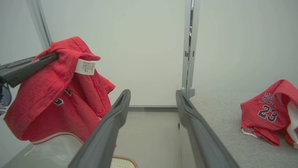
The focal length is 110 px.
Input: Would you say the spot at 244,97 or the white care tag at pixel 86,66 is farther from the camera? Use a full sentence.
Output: Between the spot at 244,97 and the white care tag at pixel 86,66, the greater distance from the camera belongs to the spot at 244,97.
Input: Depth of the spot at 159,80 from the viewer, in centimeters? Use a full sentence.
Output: The spot at 159,80 has a depth from the camera of 84.9 cm.
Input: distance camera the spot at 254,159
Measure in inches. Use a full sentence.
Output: Seen from the camera, the spot at 254,159 lies at a depth of 9.0 in.
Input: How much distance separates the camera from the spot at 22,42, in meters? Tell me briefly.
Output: The spot at 22,42 is at a depth of 0.602 m.
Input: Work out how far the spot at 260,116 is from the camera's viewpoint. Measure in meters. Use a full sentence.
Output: The spot at 260,116 lies at roughly 0.262 m from the camera.
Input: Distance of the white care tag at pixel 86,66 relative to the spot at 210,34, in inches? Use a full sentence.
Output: The Euclidean distance from the spot at 210,34 to the white care tag at pixel 86,66 measures 29.5 in.
